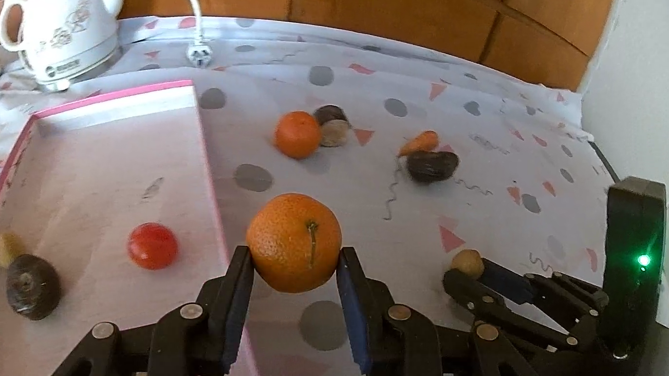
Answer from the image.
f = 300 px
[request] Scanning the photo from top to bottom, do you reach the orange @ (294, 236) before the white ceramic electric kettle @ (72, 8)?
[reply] No.
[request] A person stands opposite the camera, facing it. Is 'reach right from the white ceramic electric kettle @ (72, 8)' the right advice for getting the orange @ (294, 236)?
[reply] No.
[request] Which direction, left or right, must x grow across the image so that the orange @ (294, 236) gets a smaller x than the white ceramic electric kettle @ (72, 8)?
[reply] Left.
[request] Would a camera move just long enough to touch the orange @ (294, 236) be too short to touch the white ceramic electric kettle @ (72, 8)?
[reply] Yes.
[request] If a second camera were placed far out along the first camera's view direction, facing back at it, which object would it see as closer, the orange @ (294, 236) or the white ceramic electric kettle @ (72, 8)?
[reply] The white ceramic electric kettle.
